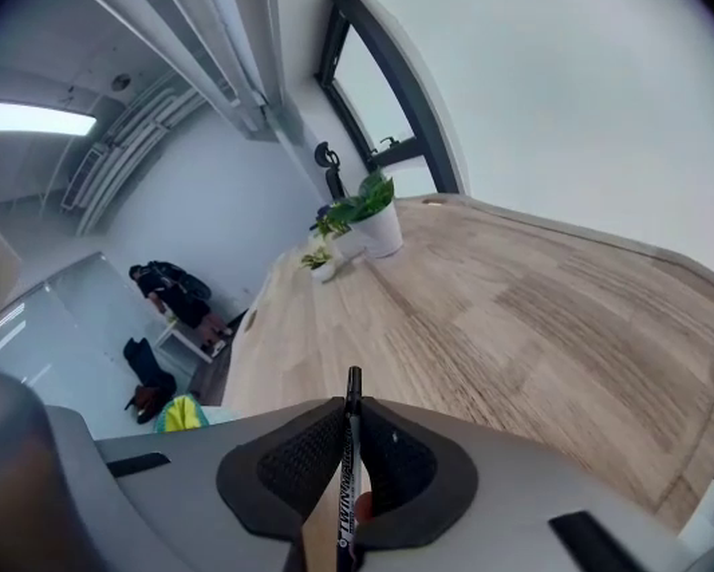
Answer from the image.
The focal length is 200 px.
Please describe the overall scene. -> A wide-angle, tilted view shows a light wooden tabletop beside a white wall with a dark-framed window, with potted plants in white pots on the surface. In the foreground, a grey and black gripper holds a pen-like object. In the background, a person in dark clothing is bending over in a white-walled room with pipes or beams along the ceiling.
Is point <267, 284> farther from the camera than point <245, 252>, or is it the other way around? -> point <245, 252>
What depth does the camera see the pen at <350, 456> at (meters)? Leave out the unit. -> 0.083
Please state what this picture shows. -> The picture shows a gripper holding a dark marker or pen over a wooden tabletop, with potted plants standing farther along the surface.
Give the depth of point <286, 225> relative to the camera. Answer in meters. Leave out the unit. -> 2.669
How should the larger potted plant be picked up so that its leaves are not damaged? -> Grip the pot, not the leaves.
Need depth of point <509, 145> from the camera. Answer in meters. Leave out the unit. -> 0.555
